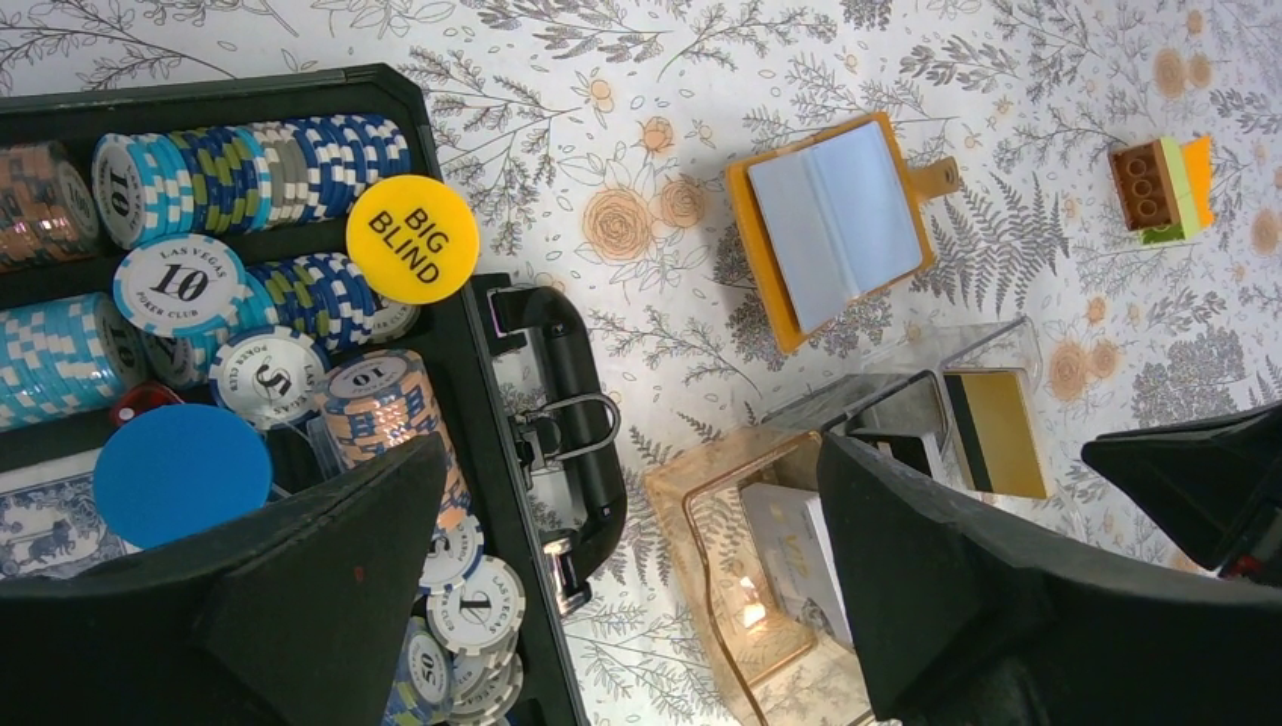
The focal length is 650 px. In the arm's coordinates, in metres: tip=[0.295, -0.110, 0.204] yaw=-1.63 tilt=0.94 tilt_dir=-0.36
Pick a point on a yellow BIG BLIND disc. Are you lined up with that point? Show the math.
Yellow BIG BLIND disc: pixel (411, 223)
Where the gripper would land if lowered vertically: (515, 416)
Offset right in the image: about -0.044 m
Offset up in the image: about 0.077 m
Image right, in the arm's axes = (cos(yaw), sin(yaw)) = (cos(-1.63), sin(-1.63)) = (-0.059, -0.998)
Image up, in the arm's axes = (-sin(yaw), cos(yaw)) = (0.998, -0.059)
Move = offset right * image right + offset up * image up = -0.044 * (-0.059, -0.998) + 0.077 * (0.998, -0.059) = (0.079, 0.039) m
Target = tip + move = (0.295, -0.110) + (0.079, 0.039) = (0.374, -0.071) m
Distance to move = sqrt(0.079^2 + 0.039^2) = 0.088 m
Lined up (within 0.02 m)? 0.088 >= 0.02, so no
